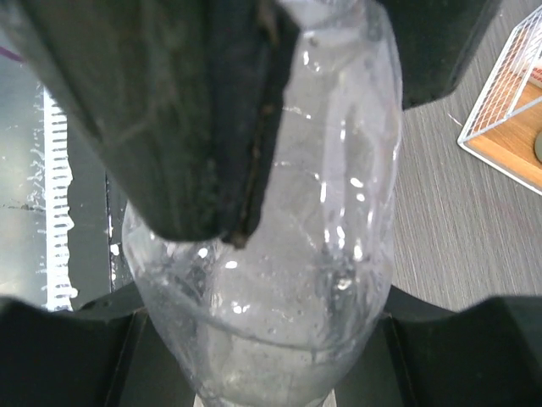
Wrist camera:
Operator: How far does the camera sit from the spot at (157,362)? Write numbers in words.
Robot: Seven centimetres
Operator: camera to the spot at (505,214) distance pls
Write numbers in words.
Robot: Forty-one centimetres
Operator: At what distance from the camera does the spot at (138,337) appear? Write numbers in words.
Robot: Six centimetres
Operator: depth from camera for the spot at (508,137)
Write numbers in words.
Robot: Forty-one centimetres
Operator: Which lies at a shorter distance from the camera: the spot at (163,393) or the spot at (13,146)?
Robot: The spot at (163,393)
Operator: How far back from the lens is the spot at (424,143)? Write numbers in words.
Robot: Forty-one centimetres
